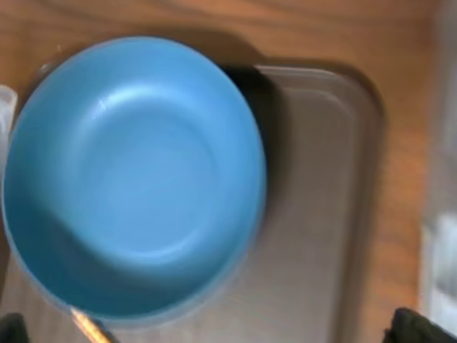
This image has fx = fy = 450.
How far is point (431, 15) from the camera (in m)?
0.310
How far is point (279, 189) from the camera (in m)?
0.326
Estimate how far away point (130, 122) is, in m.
0.365
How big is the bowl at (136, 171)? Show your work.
True size ≈ 20.1 cm
Edges: (133, 37), (133, 320)
Size in the image = 320 - 37 = 283 px
